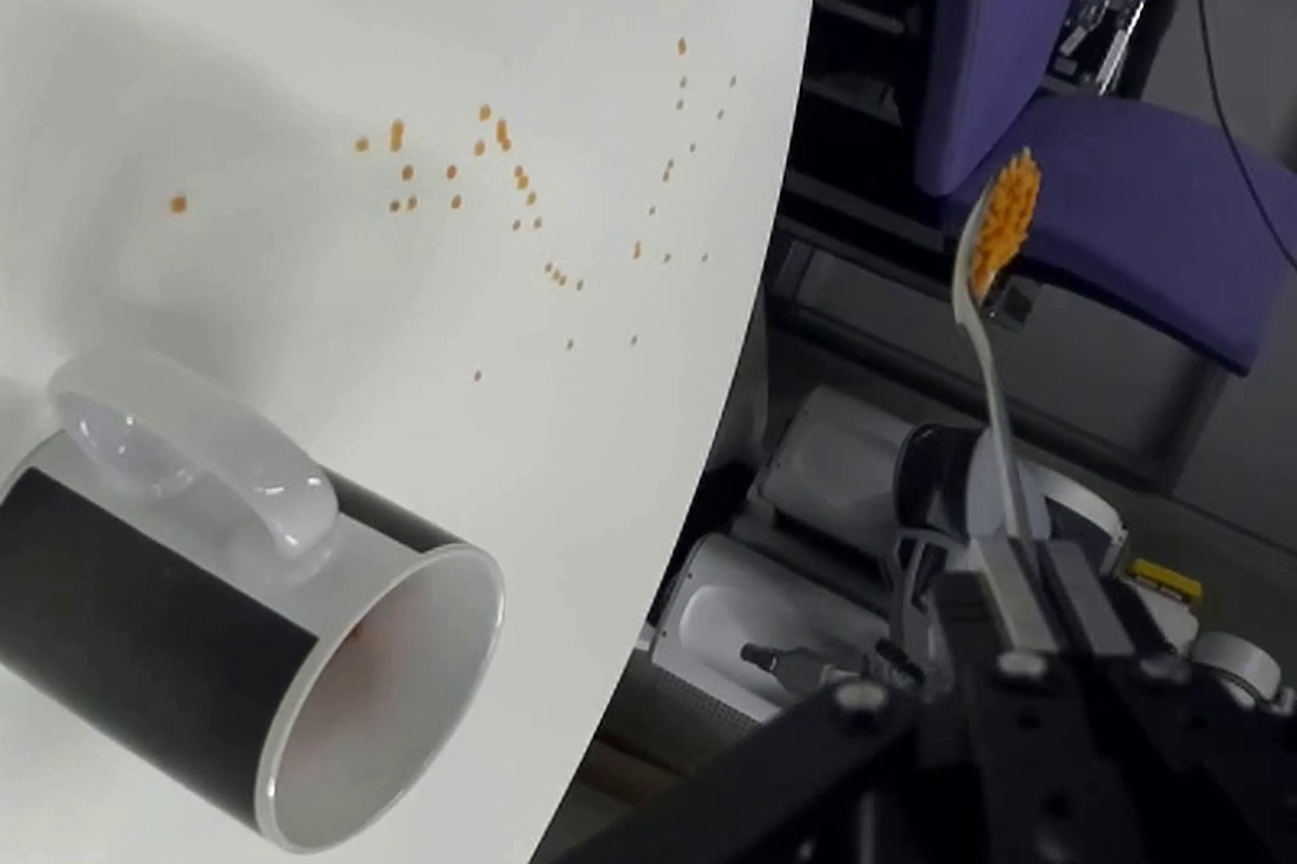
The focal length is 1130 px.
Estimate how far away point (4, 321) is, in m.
0.260
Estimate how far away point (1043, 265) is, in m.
1.576
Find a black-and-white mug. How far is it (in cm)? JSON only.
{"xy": [207, 590], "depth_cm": 26.2}
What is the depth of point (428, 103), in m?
0.358
